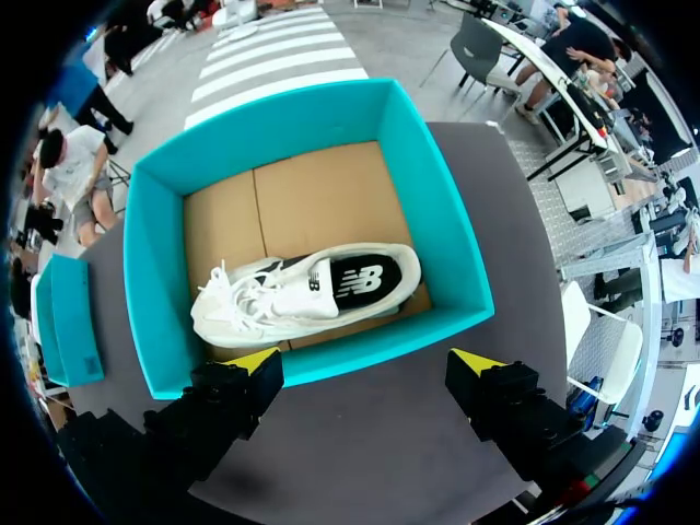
Compare the depth of point (219,175) and point (465,292); which is closer to the camera?
(A) point (465,292)
(B) point (219,175)
A

Is it point (307,448) or point (360,356) that's closer to the camera?
(A) point (307,448)
(B) point (360,356)
B

Tell me the distance from the viewpoint to point (384,411).
(A) 0.612 metres
(B) 0.298 metres
B

Tell me the distance from the viewpoint to point (506,118).
(A) 0.714 metres
(B) 2.854 metres
(C) 1.428 metres
C

